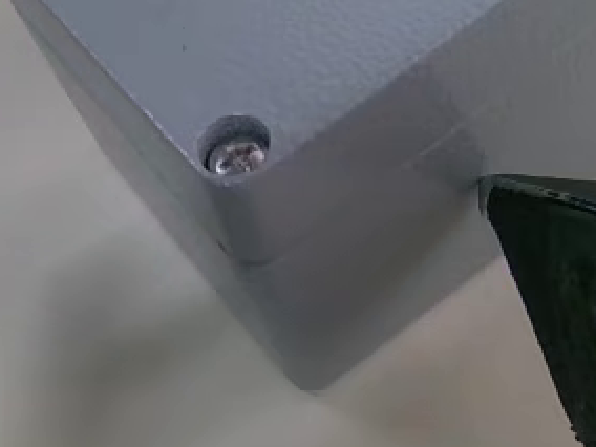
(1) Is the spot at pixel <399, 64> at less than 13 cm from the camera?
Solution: Yep.
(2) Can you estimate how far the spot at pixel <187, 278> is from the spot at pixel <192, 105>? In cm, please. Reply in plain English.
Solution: In the real scene, the spot at pixel <192, 105> and the spot at pixel <187, 278> are separated by 6.0 cm, point to point.
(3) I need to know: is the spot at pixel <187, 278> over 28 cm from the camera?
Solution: Nope.
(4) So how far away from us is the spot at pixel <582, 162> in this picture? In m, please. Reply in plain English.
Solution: The spot at pixel <582, 162> has a depth from the camera of 0.126 m.
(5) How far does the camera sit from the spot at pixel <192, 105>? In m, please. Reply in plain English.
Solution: From where the picture was taken, the spot at pixel <192, 105> is about 0.086 m away.
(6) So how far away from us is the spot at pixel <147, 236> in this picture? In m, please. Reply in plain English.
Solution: The camera sees the spot at pixel <147, 236> at a depth of 0.147 m.
